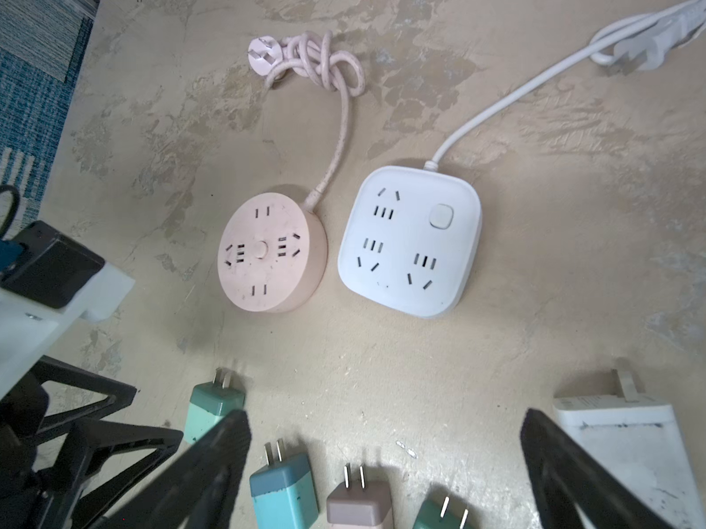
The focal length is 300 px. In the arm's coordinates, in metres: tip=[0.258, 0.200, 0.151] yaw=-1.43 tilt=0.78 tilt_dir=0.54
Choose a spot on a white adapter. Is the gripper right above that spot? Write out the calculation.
White adapter: pixel (627, 441)
Spot straight below the gripper: (450, 378)
Error right in the picture ≈ 0.095 m
Error up in the picture ≈ -0.023 m
Picture right, in the arm's axes = (cos(yaw), sin(yaw)) = (cos(-1.43), sin(-1.43)) = (0.140, -0.990)
Picture up, in the arm's axes = (-sin(yaw), cos(yaw)) = (0.990, 0.140)
Move = error right × picture right + error up × picture up = 0.095 × (0.140, -0.990) + (-0.023) × (0.990, 0.140) = (-0.009, -0.097) m
Goal = tip + move = (0.258, 0.200) + (-0.009, -0.097) = (0.249, 0.103) m
Length of the move = √((-0.009)² + (-0.097)²) = 0.097 m
Lined up (within 0.02 m)? 0.097 ≥ 0.02, so no
